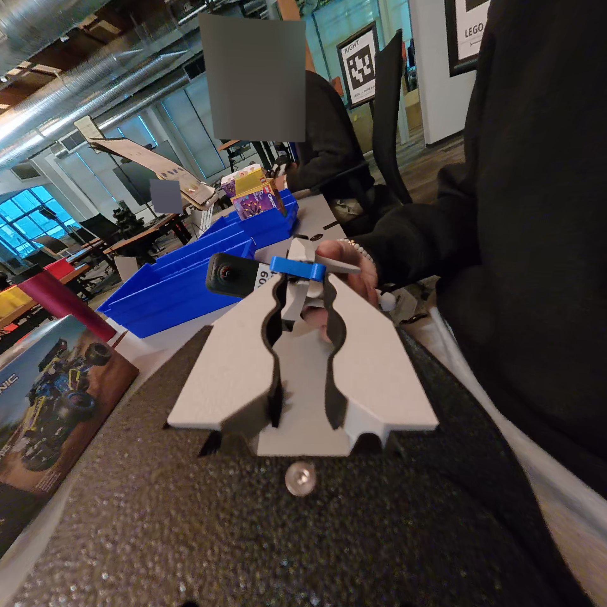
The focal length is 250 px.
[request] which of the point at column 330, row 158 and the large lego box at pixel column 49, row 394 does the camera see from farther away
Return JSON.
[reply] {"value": "point at column 330, row 158"}
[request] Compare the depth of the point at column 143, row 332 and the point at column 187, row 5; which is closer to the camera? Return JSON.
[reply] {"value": "point at column 143, row 332"}
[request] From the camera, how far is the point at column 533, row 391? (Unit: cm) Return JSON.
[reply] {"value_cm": 19.8}
